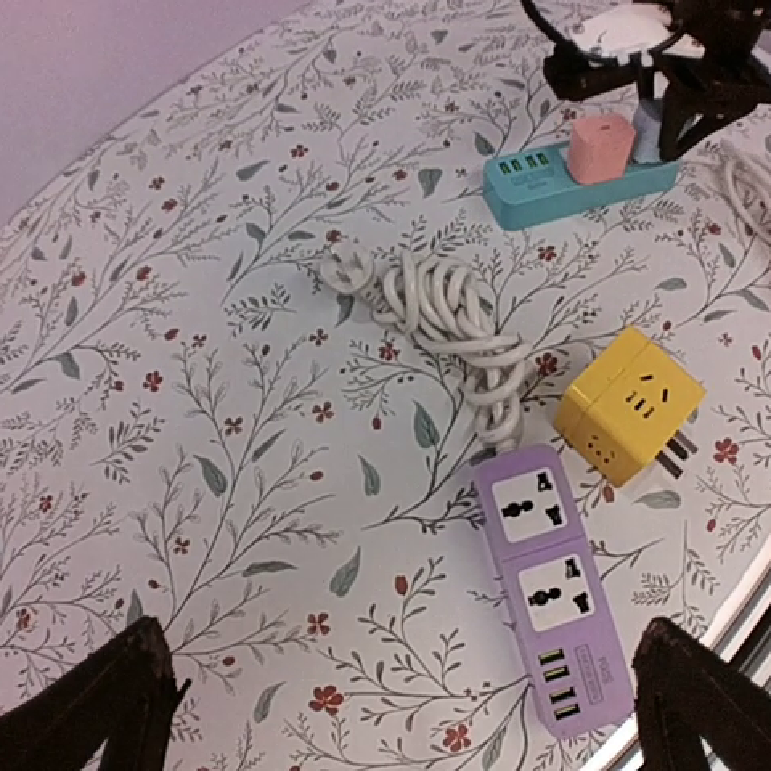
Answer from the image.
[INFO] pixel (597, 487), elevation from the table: 0 millimetres.
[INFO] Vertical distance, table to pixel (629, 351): 59 millimetres.
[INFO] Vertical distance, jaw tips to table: 215 millimetres.
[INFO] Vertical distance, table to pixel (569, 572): 31 millimetres.
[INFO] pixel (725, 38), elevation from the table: 159 millimetres.
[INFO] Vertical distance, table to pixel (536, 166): 31 millimetres.
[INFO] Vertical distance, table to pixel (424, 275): 39 millimetres.
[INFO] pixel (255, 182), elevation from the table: 0 millimetres.
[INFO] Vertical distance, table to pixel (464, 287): 38 millimetres.
